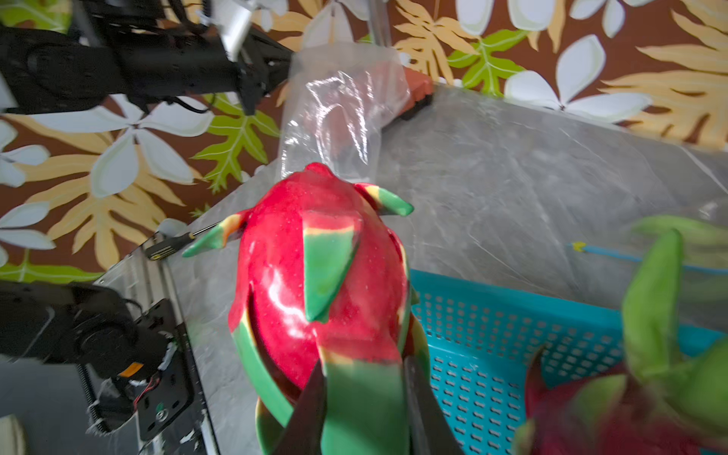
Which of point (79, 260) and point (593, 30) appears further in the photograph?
point (79, 260)

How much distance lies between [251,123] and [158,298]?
1.316 ft

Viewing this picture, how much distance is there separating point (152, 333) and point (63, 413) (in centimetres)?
18.1

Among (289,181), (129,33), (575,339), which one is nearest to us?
(289,181)

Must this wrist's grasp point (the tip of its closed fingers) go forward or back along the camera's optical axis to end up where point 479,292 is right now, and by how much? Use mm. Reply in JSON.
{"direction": "forward", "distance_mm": 131}

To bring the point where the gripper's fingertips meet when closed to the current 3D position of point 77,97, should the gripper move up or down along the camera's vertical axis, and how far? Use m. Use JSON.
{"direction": "up", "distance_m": 0.161}

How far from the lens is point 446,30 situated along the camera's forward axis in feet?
1.881

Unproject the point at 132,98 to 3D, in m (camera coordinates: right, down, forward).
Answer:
(-0.241, -0.126, 0.266)

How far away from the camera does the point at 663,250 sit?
6.32 inches

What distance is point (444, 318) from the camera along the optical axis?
0.877 ft

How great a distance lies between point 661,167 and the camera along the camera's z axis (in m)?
0.356

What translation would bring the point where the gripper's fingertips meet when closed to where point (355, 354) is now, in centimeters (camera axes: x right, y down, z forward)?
(-0.3, -1.8, -2.5)

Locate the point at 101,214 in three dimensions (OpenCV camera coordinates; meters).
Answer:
(-0.525, -0.024, 0.511)

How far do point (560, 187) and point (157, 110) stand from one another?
2.361 feet

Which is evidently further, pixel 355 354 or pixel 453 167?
pixel 453 167

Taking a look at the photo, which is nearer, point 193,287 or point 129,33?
point 129,33

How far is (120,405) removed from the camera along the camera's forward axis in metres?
0.363

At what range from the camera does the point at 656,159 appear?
0.365 m

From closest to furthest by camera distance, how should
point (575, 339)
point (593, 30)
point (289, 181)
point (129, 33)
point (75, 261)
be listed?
point (289, 181) < point (575, 339) < point (129, 33) < point (593, 30) < point (75, 261)

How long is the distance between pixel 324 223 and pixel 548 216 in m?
0.391

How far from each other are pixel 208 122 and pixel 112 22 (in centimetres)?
32.4

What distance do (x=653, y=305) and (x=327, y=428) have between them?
0.211 m

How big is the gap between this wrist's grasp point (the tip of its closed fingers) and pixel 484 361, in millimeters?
241

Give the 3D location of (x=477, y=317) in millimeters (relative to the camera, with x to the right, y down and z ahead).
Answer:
(111, 81, 245)

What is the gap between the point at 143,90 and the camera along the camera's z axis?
0.271 meters

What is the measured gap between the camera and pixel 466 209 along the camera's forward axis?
40.3cm

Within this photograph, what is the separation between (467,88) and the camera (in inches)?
24.47
